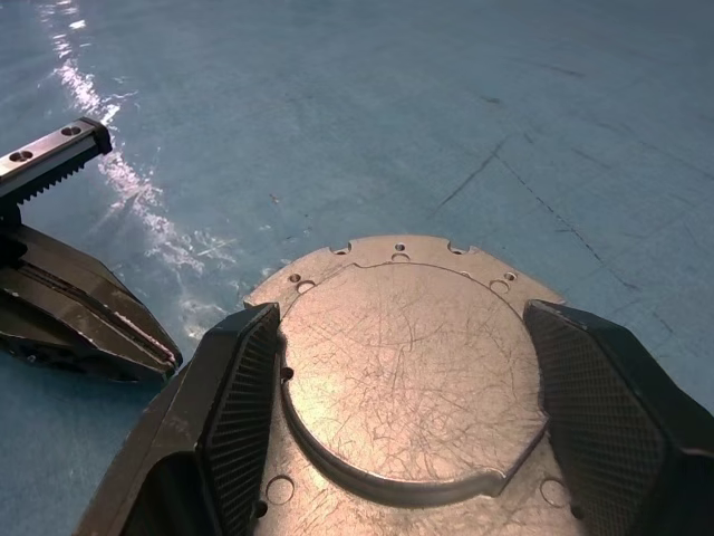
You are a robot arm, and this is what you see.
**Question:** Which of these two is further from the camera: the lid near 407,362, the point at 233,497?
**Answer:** the lid near 407,362

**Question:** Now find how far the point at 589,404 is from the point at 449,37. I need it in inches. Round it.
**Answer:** around 13 in

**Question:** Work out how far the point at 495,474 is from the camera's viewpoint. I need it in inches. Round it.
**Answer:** around 3 in

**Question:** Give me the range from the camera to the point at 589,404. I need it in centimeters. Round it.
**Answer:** around 8 cm

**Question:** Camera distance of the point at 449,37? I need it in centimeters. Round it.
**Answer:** around 33 cm

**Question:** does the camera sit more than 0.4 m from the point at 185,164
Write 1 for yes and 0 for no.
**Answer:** 0

